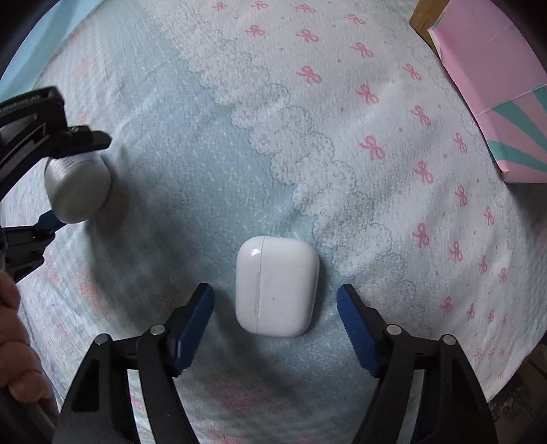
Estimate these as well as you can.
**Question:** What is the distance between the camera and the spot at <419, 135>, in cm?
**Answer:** 8.9 cm

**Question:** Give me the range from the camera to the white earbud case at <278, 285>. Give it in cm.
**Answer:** 9.9 cm

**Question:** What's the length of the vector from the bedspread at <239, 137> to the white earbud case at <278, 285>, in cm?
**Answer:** 7.9 cm

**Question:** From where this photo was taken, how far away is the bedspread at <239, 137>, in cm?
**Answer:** 10.3 cm

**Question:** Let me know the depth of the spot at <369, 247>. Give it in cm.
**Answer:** 10.2 cm

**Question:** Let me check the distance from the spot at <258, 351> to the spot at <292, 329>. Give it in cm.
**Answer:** 3.5 cm

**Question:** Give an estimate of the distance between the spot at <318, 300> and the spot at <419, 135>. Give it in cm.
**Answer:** 11.2 cm

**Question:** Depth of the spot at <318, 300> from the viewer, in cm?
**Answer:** 10.8 cm

